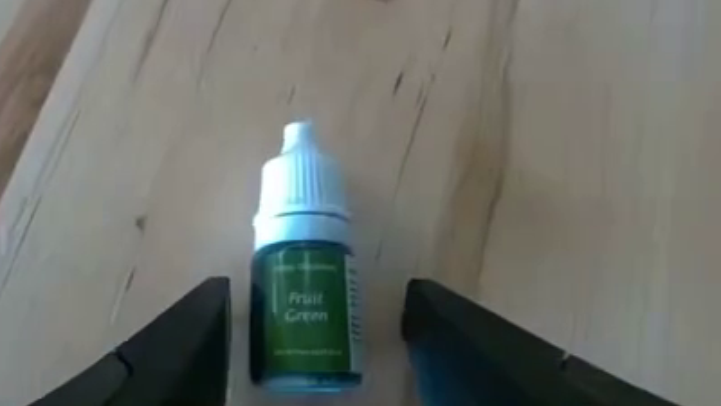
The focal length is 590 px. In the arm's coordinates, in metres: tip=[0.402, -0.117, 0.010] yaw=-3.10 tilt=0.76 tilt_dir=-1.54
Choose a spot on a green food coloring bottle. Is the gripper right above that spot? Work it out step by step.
Green food coloring bottle: at (309, 293)
Going straight down, the gripper lands at: (329, 310)
Error right in the picture ≈ -0.005 m
Error up in the picture ≈ -0.002 m
Picture right, in the arm's axes = (cos(yaw), sin(yaw)) = (cos(-3.10), sin(-3.10)) = (-0.999, -0.042)
Picture up, in the arm's axes = (-sin(yaw), cos(yaw)) = (0.042, -0.999)
Move = error right · picture right + error up · picture up = -0.005 · (-0.999, -0.042) + (-0.002) · (0.042, -0.999) = (0.005, 0.002) m
Target = tip + move = (0.402, -0.117) + (0.005, 0.002) = (0.407, -0.115) m
Distance to move = √(0.005² + 0.002²) = 0.005 m
Lined up (within 0.02 m)? 0.005 < 0.02, so yes
